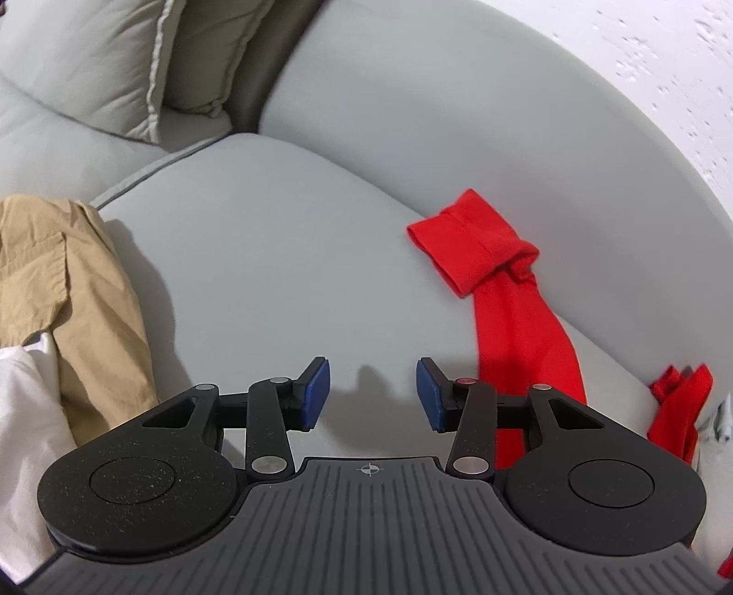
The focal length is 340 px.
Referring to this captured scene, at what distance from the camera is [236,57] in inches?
12.60

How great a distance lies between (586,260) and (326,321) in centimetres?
29.0

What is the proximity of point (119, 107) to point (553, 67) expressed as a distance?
0.449m

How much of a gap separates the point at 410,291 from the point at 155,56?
0.337 metres

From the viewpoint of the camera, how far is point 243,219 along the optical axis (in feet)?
0.888

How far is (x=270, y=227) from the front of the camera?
0.900ft

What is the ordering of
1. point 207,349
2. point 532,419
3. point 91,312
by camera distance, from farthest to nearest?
point 207,349
point 91,312
point 532,419

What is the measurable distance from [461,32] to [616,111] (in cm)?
18.5

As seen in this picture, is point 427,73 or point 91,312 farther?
point 427,73

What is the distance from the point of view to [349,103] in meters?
0.351

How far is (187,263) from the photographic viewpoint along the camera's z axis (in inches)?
8.97

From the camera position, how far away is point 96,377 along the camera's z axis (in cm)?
12.2

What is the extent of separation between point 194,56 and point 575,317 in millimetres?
527

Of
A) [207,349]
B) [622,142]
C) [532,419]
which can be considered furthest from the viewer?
[622,142]

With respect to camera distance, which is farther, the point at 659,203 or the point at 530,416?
the point at 659,203

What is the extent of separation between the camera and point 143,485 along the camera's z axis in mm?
51

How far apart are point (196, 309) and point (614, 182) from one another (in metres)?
0.404

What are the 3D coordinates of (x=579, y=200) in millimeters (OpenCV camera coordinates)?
(219, -101, 313)

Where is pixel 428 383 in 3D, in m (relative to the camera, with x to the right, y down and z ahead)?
(0.020, 0.031, 0.121)

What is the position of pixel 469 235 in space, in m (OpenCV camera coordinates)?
(0.087, -0.054, 0.303)

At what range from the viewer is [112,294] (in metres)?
0.153

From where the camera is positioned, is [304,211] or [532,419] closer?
[532,419]

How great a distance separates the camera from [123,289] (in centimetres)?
16.1
